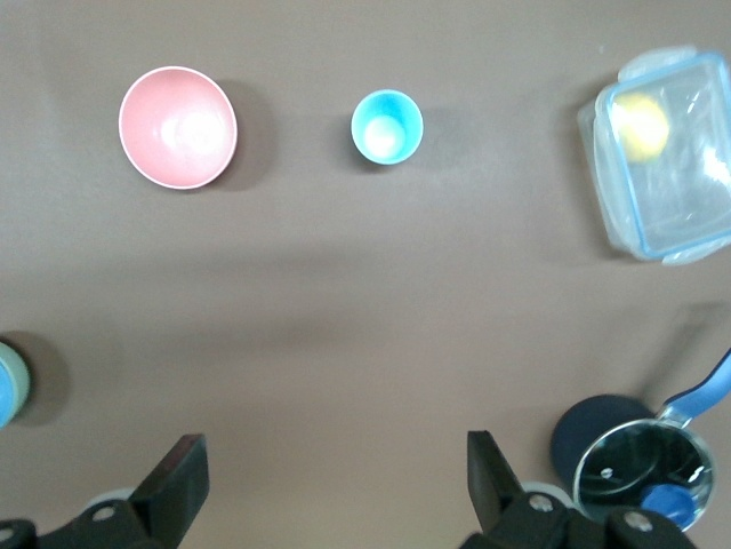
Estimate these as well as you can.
> Which one is farther, camera-wise: point (288,72) or point (532,464)?
Point (532,464).
